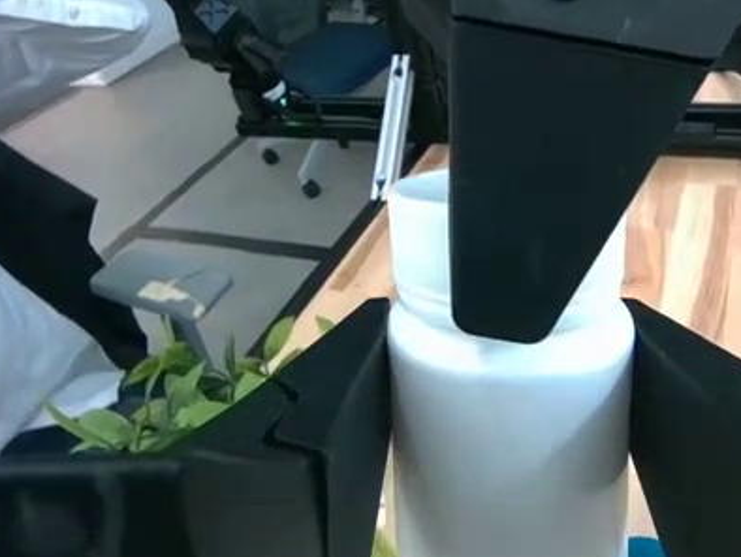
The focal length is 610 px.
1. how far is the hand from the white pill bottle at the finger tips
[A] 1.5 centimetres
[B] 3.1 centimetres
[B] 3.1 centimetres
